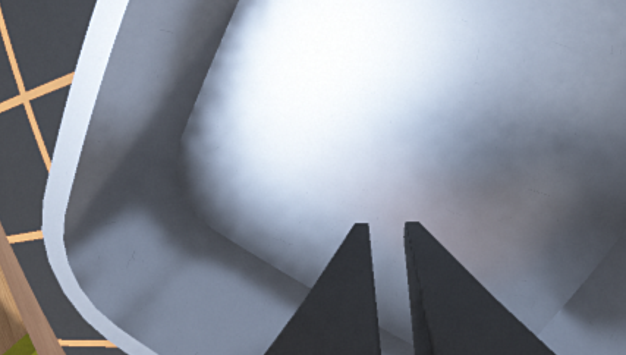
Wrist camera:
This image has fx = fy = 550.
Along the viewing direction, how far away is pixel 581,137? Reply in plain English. It's roughly 14.2 cm from the lens.
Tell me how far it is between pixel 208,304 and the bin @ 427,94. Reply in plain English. Just about 8.8 cm.
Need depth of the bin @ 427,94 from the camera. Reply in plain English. It's roughly 15.1 cm from the lens.
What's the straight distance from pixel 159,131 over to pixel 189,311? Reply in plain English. About 5.3 cm, straight-line.
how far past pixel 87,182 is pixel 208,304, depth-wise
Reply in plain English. By about 2.9 cm.
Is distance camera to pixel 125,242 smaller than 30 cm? Yes.
